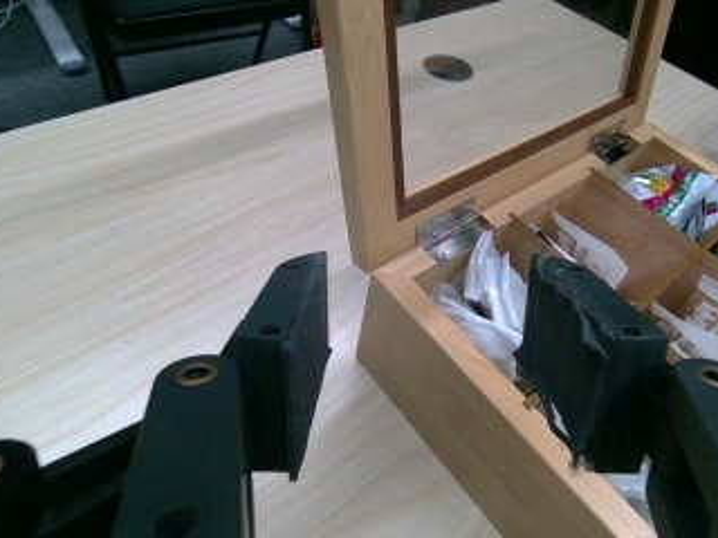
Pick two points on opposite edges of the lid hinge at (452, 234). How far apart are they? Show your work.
Actual span ≈ 1.9 cm
Edge pixels: (442, 215), (462, 251)
Span in pixels = √((462 - 442)² + (251 - 215)²) = 41 px
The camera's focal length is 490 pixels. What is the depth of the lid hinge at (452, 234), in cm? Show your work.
Depth = focal length × actual span / span in pixels = 490 × 1.9 / 41 = 22.7 cm
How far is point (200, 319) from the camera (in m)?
0.264
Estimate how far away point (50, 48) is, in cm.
141.1
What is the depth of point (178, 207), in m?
0.312
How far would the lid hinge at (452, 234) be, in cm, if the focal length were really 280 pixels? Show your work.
Depth = focal length × actual span / span in pixels = 280 × 1.9 / 41 = 13.0 cm
